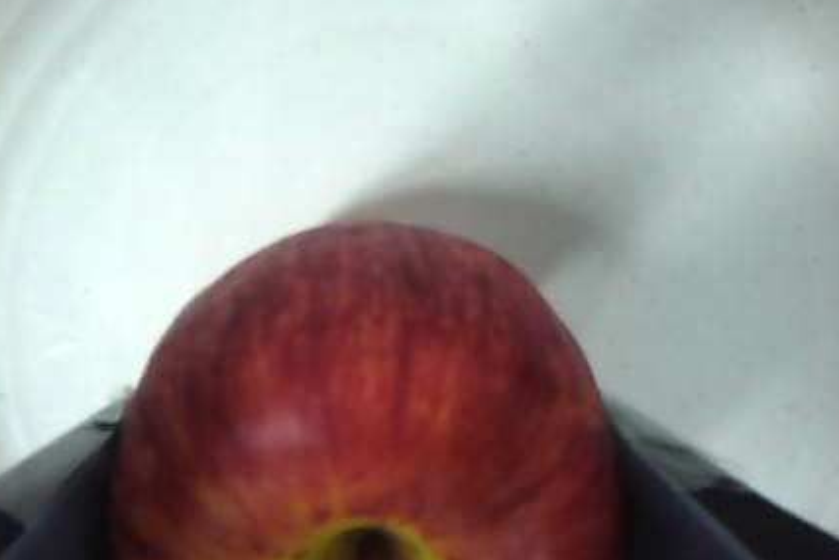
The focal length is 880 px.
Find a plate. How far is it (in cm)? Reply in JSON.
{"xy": [590, 26], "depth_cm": 14.7}
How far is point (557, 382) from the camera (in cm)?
10.3
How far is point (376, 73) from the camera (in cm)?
15.4
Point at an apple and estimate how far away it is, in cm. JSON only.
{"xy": [366, 458], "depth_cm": 9.3}
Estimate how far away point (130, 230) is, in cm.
16.1
